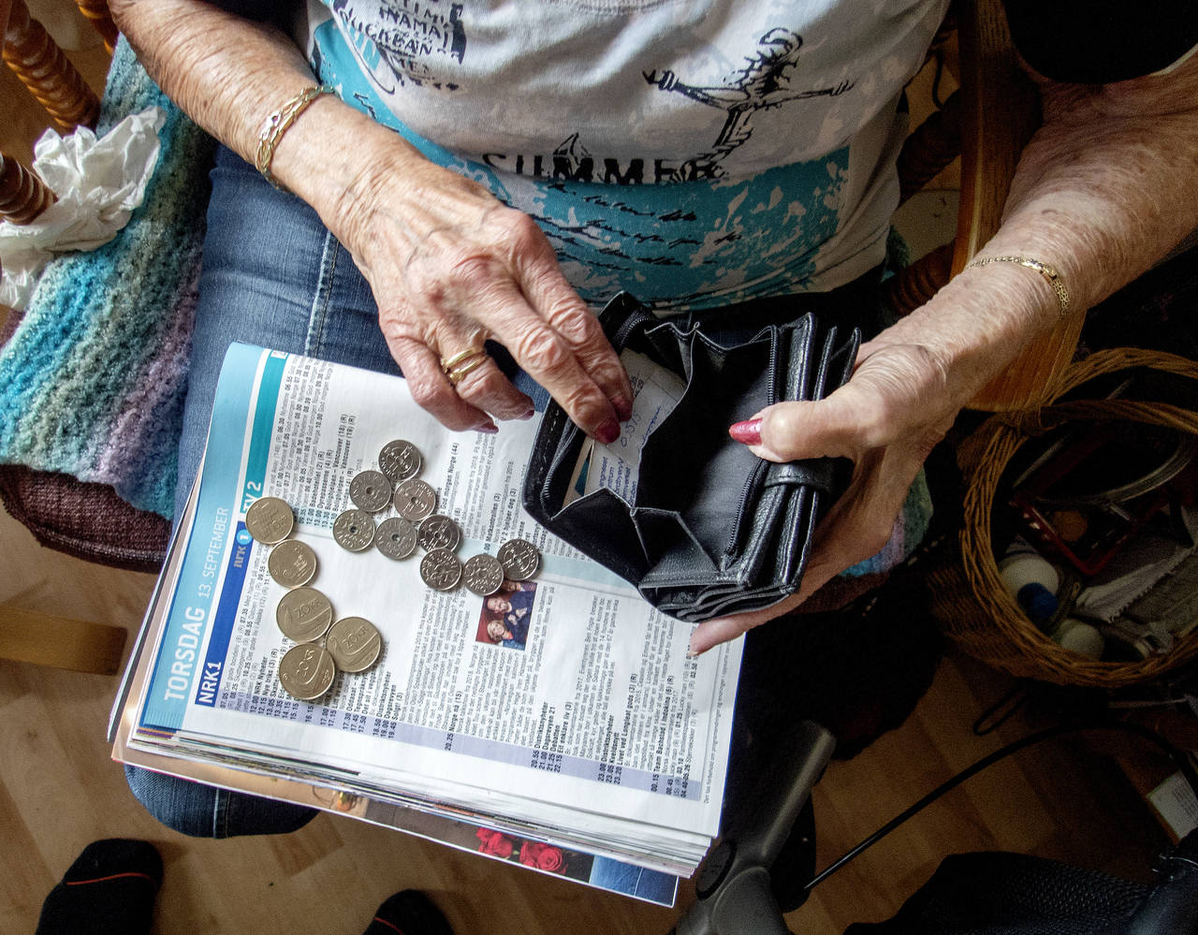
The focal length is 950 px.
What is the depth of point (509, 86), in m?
0.388
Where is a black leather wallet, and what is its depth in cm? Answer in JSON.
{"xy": [698, 470], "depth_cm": 40.1}
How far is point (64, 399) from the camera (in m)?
0.484
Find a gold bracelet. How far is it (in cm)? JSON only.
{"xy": [282, 127], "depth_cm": 43.6}
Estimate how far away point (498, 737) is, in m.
0.451
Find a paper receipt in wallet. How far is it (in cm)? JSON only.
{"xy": [632, 432], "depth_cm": 41.4}
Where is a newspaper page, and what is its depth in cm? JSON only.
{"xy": [441, 662], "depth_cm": 45.7}
